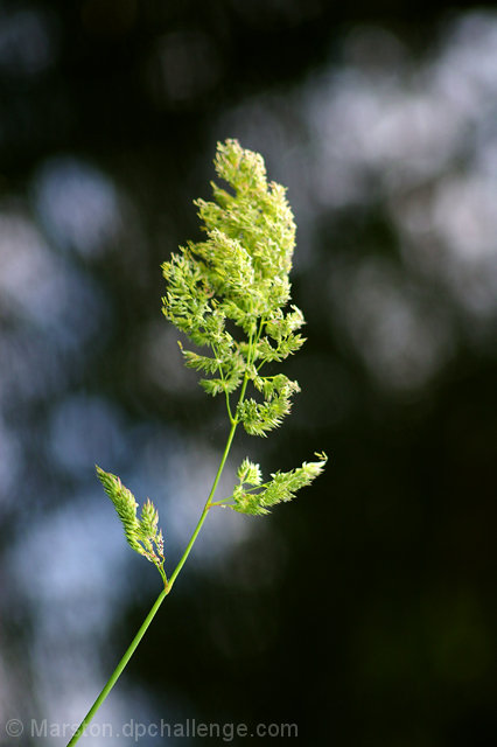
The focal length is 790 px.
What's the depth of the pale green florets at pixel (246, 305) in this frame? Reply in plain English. The z-distance from the camera to the pale green florets at pixel (246, 305) is 17.8cm.
